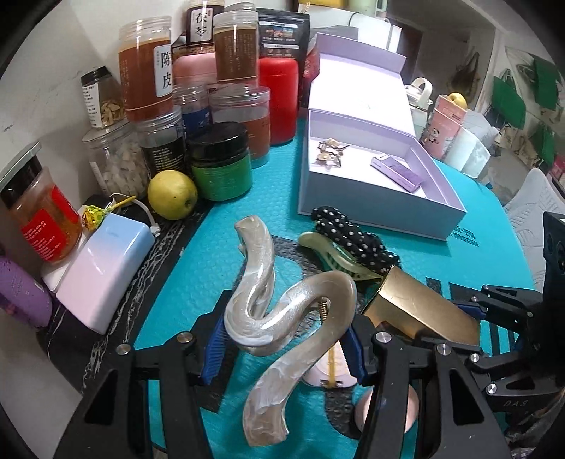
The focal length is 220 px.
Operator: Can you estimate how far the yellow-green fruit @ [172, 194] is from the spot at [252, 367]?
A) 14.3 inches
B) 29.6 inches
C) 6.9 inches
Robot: C
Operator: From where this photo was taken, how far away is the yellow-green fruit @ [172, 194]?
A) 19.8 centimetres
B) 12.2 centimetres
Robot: A
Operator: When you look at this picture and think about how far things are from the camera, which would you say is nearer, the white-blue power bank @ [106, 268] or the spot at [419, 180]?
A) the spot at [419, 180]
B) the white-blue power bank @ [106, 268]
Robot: B
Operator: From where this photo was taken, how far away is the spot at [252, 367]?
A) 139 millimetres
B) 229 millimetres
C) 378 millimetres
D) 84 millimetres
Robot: A
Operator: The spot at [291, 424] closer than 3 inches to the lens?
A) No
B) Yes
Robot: A
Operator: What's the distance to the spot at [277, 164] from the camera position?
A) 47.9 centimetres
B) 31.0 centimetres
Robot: B
